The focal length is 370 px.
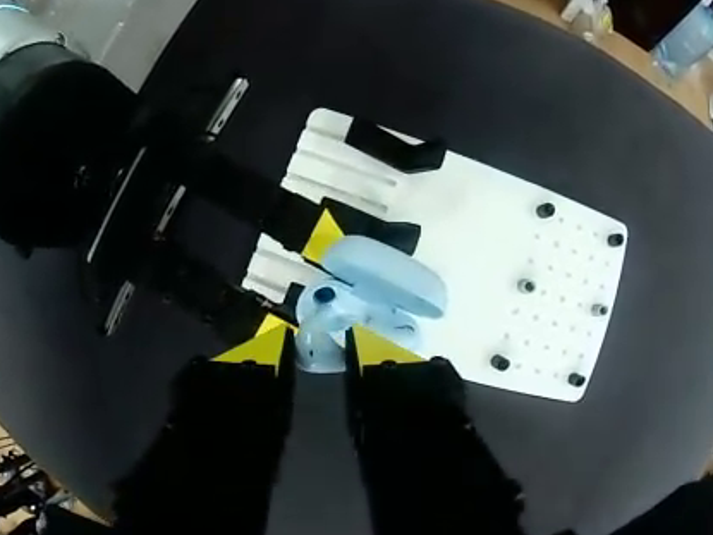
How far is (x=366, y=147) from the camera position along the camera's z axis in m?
0.238

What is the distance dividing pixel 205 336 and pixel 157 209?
0.150m

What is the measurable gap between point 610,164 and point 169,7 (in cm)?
43.5

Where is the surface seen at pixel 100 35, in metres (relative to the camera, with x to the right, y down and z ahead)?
(-0.287, -0.245, 0.267)

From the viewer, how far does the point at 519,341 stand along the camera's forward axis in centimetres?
26.0

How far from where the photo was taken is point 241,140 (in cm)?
26.2

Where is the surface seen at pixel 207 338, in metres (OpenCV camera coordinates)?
(-0.112, 0.057, 0.258)

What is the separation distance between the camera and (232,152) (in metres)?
0.262

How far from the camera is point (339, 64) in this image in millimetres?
265

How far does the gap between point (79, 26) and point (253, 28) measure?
25.0 centimetres

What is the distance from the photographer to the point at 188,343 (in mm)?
258

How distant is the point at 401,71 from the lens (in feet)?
0.871

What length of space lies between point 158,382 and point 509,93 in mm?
381

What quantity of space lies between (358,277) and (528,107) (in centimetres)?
24.5

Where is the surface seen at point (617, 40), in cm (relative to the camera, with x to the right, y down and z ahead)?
(112.9, -85.8, 99.8)

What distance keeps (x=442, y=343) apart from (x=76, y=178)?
0.794 ft

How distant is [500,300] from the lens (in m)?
0.260

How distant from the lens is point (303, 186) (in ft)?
0.847
